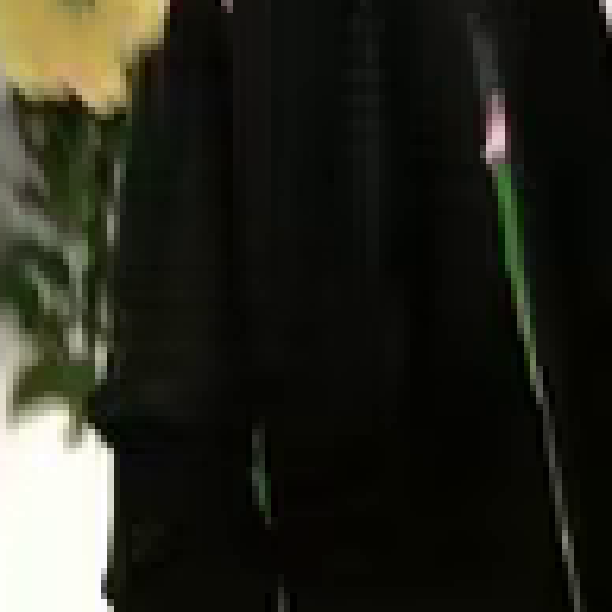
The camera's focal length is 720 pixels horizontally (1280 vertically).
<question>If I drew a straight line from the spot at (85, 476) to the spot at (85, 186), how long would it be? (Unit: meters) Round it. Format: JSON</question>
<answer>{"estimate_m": 0.9}</answer>
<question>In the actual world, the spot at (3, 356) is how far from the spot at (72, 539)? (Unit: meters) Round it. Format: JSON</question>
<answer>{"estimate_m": 0.7}</answer>
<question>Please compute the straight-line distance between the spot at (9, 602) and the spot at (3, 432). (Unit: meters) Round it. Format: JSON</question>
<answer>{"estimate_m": 0.4}</answer>
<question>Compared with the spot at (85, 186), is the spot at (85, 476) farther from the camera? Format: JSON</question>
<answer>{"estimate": true}</answer>
